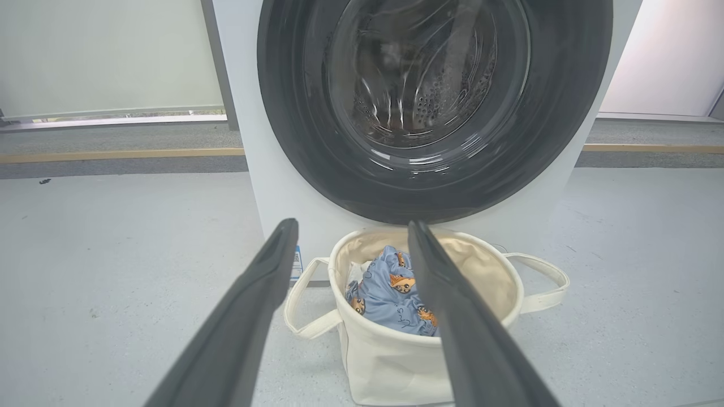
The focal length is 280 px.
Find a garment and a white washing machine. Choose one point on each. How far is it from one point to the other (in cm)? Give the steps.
Garment: at (383, 297), depth ≈ 47.9 cm
White washing machine: at (418, 102), depth ≈ 49.2 cm
Difference in the image plane ≈ 34.9 cm
Depth difference = 49.2 − 47.9 = 1.3 cm
Distance = √(difference in the image plane² + depth difference²) = √(34.9² + 1.3²) = 34.9 cm
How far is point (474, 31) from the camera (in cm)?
41.6
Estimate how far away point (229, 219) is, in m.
0.958
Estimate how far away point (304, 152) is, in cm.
45.0
